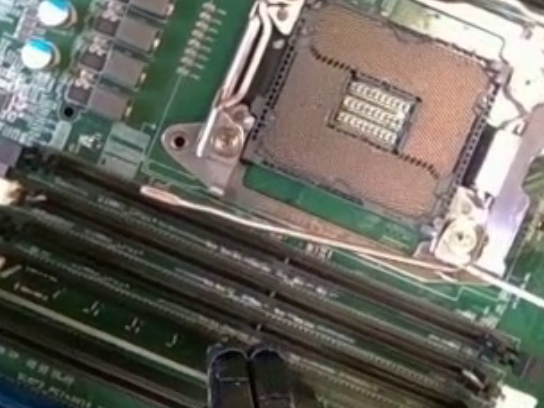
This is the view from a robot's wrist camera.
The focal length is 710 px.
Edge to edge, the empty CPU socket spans 5.7 cm.
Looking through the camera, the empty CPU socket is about 19.6 cm away.
